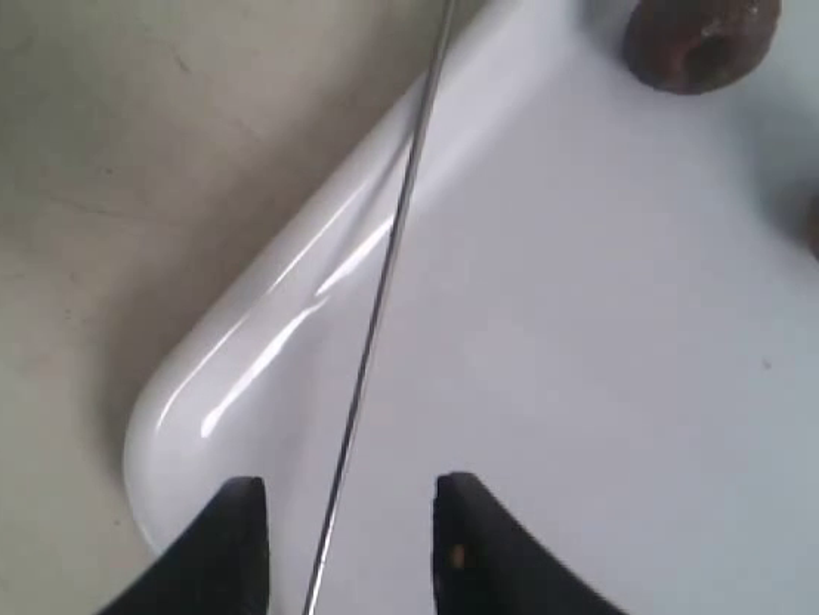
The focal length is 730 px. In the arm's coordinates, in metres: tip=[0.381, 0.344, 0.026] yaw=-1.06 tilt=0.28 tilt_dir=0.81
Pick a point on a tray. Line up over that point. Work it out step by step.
Tray: pixel (600, 336)
Spot straight below the gripper: (363, 465)
Error right in the image ≈ 0.050 m
Error up in the image ≈ 0.029 m
Image right, in the arm's axes = (cos(yaw), sin(yaw)) = (cos(-1.06), sin(-1.06)) = (0.489, -0.872)
Image up, in the arm's axes = (-sin(yaw), cos(yaw)) = (0.872, 0.489)
Move = error right × image right + error up × image up = 0.050 × (0.489, -0.872) + 0.029 × (0.872, 0.489) = (0.050, -0.029) m
Goal = tip + move = (0.381, 0.344) + (0.050, -0.029) = (0.431, 0.315) m
Length of the move = √(0.050² + (-0.029)²) = 0.058 m
Lined up before the move (within 0.02 m)? 0.058 ≥ 0.02, so no
